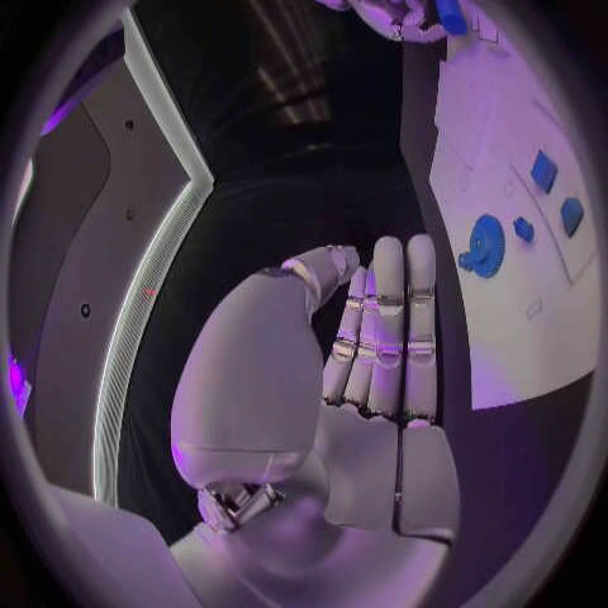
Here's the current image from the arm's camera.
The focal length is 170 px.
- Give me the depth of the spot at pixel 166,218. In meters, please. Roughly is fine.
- About 1.13 m.
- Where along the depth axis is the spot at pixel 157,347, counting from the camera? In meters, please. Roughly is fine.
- It's roughly 0.87 m from the lens.
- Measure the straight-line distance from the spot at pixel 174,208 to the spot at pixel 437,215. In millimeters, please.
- Looks like 1791 mm.
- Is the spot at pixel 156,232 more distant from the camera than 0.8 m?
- yes
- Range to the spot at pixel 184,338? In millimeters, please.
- The depth is 819 mm.
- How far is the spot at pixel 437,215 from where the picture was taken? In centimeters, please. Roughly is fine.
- 29 cm or so.
